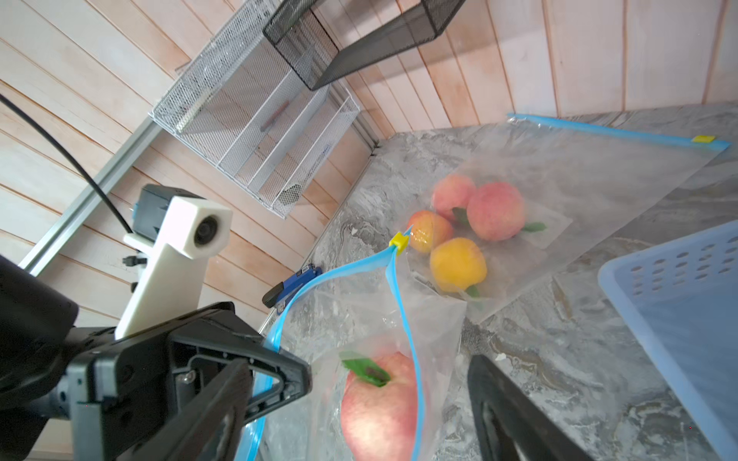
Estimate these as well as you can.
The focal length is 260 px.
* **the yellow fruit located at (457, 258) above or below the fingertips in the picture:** Above
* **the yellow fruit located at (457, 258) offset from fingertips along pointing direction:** 0.231 m
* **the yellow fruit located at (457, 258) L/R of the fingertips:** Right
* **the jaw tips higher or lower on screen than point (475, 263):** Lower
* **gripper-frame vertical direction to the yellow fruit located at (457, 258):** Down
